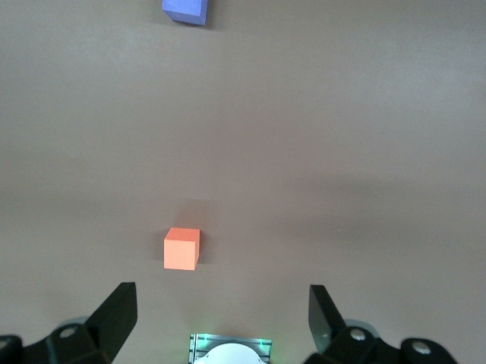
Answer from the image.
How far in front of the tool tip does the orange cube seen at (182, 250) sit along the gripper's axis, ignoring sideways offset? Roughly is fine.

About 393 millimeters, forward only.

For alignment with the orange cube seen at (182, 250), is a rightward move of the end effector required?

no

